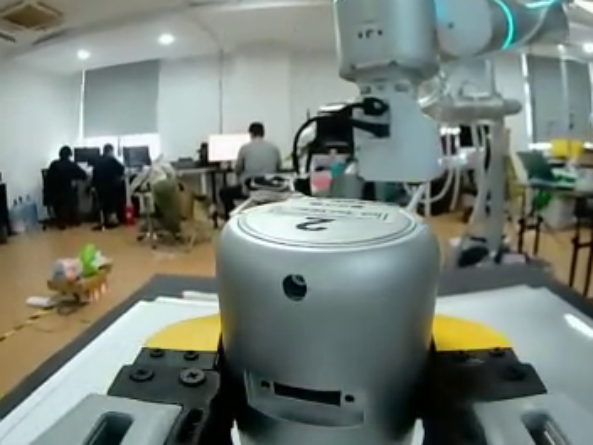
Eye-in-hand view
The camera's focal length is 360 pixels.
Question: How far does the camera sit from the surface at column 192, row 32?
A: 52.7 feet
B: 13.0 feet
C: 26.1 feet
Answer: B

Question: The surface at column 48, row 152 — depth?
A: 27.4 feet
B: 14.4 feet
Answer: B

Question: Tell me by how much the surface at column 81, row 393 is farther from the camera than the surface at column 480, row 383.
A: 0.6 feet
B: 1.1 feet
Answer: A

